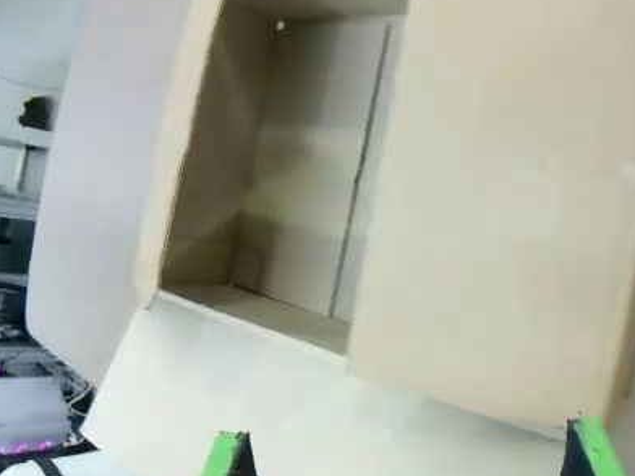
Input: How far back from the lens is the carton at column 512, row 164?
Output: 24.9 cm
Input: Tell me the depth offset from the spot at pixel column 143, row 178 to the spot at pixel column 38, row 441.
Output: 138.7 cm
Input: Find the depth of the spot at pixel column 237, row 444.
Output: 12.9 cm
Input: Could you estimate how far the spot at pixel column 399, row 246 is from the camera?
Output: 26.9 cm
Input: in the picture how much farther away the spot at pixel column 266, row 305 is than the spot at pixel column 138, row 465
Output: 7.3 cm
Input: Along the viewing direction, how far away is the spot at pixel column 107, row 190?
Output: 67.8 cm
